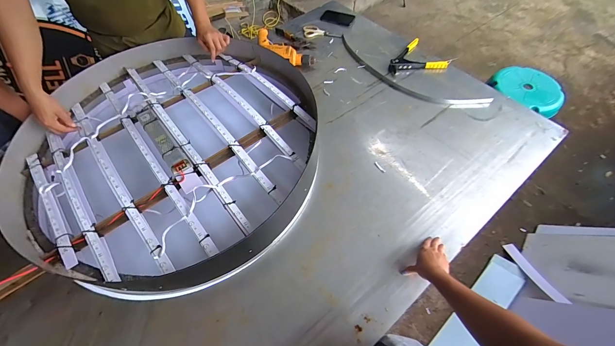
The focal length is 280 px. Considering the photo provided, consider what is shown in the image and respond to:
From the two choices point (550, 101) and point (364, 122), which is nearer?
point (364, 122)

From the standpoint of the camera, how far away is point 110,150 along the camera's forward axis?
90.6 centimetres

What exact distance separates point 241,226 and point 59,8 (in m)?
1.72

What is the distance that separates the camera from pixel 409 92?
1.12m

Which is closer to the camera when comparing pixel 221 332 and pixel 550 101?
pixel 221 332

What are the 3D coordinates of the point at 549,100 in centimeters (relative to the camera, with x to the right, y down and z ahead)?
(102.8, -30.7, 117.1)

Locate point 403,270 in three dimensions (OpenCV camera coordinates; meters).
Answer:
(0.253, 0.259, 0.727)

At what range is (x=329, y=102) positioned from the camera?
1.09 metres

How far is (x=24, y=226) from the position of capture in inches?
28.79

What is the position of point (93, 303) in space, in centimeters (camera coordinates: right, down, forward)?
(-54.1, 33.2, 69.8)

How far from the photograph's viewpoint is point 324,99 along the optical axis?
43.28 inches

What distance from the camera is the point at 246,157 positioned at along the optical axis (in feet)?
2.67

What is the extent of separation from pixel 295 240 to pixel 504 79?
122.3 centimetres

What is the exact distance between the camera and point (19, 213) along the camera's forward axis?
2.431 ft

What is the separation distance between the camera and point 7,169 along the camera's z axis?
30.37 inches

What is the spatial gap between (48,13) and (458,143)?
2.10 meters

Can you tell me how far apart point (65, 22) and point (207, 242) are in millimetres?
1681

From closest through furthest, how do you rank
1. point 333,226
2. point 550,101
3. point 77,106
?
1. point 333,226
2. point 77,106
3. point 550,101

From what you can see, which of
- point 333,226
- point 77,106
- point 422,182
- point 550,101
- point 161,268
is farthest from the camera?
point 550,101

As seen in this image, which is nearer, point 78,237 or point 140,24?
point 78,237

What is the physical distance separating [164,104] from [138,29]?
32.3cm

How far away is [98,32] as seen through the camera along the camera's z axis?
1.02 metres

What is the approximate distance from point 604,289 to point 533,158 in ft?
2.23
